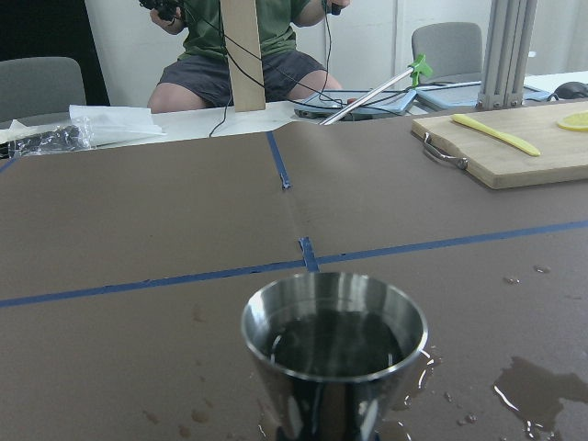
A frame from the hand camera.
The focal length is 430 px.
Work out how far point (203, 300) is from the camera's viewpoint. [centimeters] Around 32.2 centimeters.
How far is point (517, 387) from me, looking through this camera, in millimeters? Estimated at 234 millimeters.
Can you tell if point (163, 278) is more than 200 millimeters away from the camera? Yes
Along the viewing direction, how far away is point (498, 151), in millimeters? Depth: 509 millimeters.
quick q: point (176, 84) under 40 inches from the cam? No
